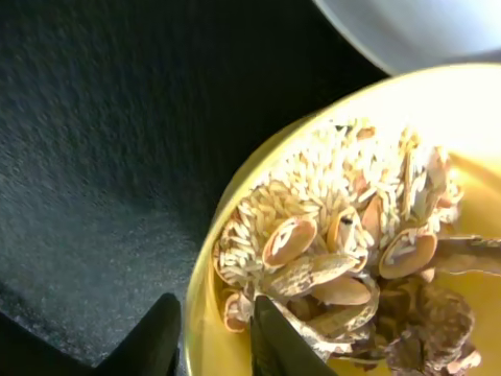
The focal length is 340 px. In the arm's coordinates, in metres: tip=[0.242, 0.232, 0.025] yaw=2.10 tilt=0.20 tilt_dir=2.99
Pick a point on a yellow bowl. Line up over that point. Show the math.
Yellow bowl: pixel (474, 104)
Going straight down, the gripper lands at: (210, 301)
Gap right in the image ≈ 0.070 m
Gap up in the image ≈ 0.056 m
Image right, in the arm's axes = (cos(yaw), sin(yaw)) = (cos(2.10), sin(2.10)) = (-0.505, 0.863)
Image up, in the arm's axes = (-sin(yaw), cos(yaw)) = (-0.863, -0.505)
Move = gap right × image right + gap up × image up = 0.070 × (-0.505, 0.863) + 0.056 × (-0.863, -0.505) = (-0.084, 0.032) m
New position = tip + move = (0.242, 0.232) + (-0.084, 0.032) = (0.158, 0.264) m
Length of the move = √((-0.084)² + 0.032²) = 0.090 m
Lined up to begin with (within 0.02 m)? 0.090 ≥ 0.02, so no
